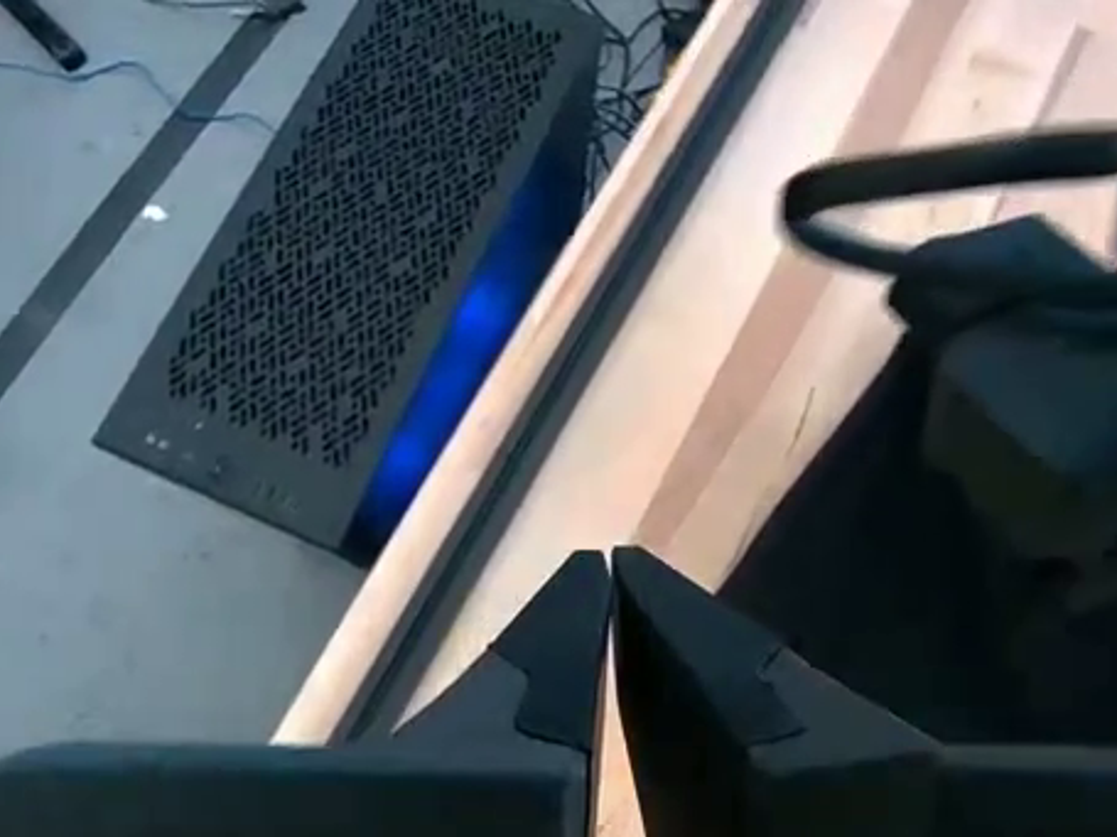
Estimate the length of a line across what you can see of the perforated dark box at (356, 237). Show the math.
Actual size ≈ 23.9 cm
Endpoints: (253, 176), (462, 301)
Size in pixels = √((462 - 253)² + (301 - 176)²) = 244 px
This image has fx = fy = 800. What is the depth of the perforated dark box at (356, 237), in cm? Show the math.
Depth = focal length · actual size / size in pixels = 800 · 23.9 / 244 = 78.4 cm
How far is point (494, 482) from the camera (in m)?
0.366
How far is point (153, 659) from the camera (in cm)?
117.9
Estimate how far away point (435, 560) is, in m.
0.346
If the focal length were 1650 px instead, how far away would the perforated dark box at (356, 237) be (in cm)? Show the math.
Depth = focal length · actual size / size in pixels = 1650 · 23.9 / 244 = 161.6 cm
